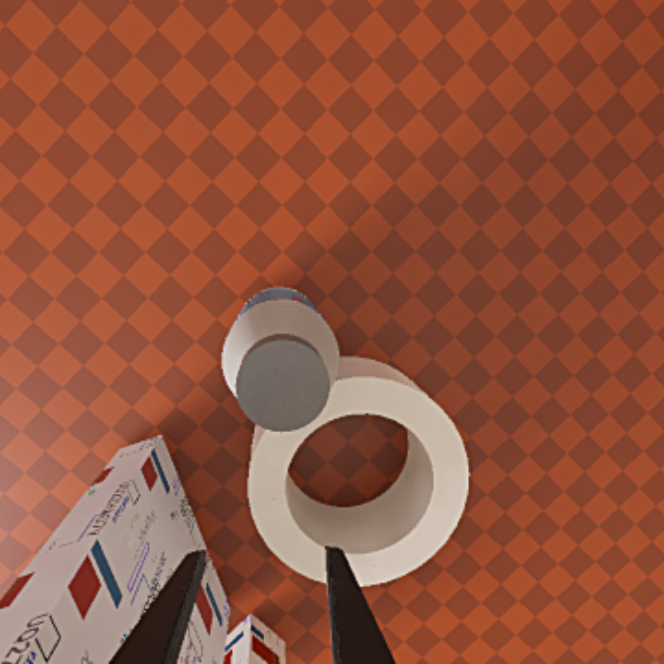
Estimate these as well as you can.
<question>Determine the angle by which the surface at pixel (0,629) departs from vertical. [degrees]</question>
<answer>0</answer>
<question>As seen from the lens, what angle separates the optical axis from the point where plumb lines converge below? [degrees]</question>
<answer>11</answer>
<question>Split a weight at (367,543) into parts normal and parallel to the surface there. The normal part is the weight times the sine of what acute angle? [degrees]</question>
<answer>1</answer>
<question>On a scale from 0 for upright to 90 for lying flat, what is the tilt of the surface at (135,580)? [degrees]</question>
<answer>0</answer>
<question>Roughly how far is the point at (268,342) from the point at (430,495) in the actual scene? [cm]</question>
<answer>15</answer>
